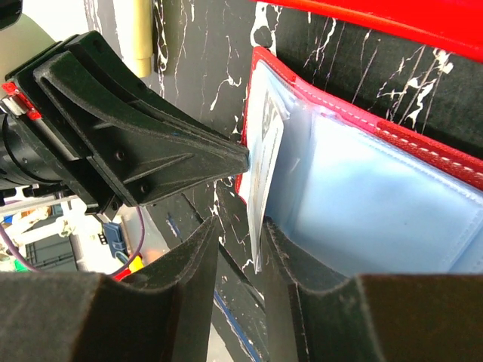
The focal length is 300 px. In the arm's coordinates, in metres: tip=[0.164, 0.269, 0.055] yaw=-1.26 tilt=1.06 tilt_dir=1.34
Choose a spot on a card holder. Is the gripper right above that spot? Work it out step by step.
Card holder: at (367, 207)
Going straight down, the gripper lands at: (274, 211)
Offset right in the image ≈ 0.050 m
Offset up in the image ≈ 0.023 m
Image right, in the arm's axes = (cos(yaw), sin(yaw)) = (cos(-1.26), sin(-1.26)) = (0.306, -0.952)
Image up, in the arm's axes = (-sin(yaw), cos(yaw)) = (0.952, 0.306)
Move = offset right × image right + offset up × image up = 0.050 × (0.306, -0.952) + 0.023 × (0.952, 0.306) = (0.037, -0.041) m
New position = tip + move = (0.164, 0.269) + (0.037, -0.041) = (0.201, 0.228) m
Length of the move = √(0.037² + (-0.041)²) = 0.055 m
Lined up (within 0.02 m)? 0.055 ≥ 0.02, so no
